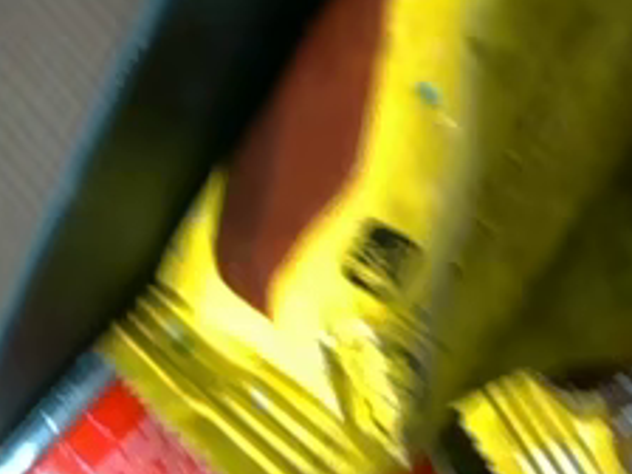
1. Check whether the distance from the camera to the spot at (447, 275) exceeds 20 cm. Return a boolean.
False
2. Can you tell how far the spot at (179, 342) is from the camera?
~10.0 cm.
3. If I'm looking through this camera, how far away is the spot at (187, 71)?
~8.6 cm.
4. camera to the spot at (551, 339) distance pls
~9.6 cm.
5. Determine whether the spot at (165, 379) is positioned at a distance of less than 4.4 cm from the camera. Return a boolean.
False
